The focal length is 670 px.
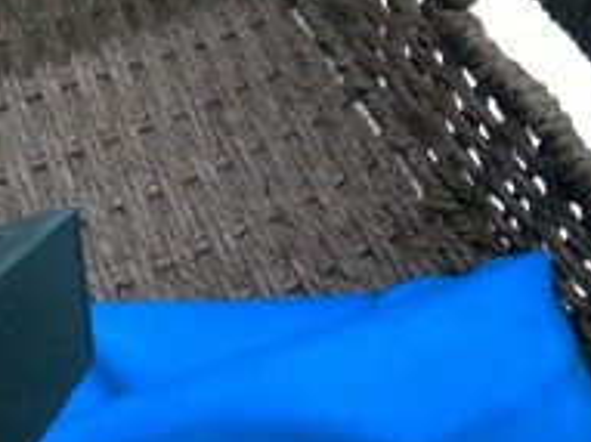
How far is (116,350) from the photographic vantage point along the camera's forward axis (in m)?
0.174

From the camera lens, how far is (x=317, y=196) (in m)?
0.220

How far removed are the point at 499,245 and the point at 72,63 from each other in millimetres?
162

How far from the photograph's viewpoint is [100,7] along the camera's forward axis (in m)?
0.256

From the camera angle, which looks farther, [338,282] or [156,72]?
[156,72]

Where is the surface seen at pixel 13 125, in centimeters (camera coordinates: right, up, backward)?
(-9.4, 3.3, -23.3)

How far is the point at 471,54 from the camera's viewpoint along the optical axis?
16.6 centimetres

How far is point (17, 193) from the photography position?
0.222 m

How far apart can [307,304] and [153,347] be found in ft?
0.134

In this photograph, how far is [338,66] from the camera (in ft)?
0.799

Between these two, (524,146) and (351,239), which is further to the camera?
(351,239)

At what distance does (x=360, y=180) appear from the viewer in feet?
0.728

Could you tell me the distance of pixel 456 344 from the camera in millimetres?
156

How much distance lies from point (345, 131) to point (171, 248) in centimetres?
7.0

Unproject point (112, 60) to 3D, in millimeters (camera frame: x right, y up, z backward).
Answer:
(-65, 58, -246)

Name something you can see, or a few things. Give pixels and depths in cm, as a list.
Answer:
- blue cloth (351, 431): 14.9 cm

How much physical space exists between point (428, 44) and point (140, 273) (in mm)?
109

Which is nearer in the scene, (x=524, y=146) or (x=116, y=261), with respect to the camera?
(x=524, y=146)
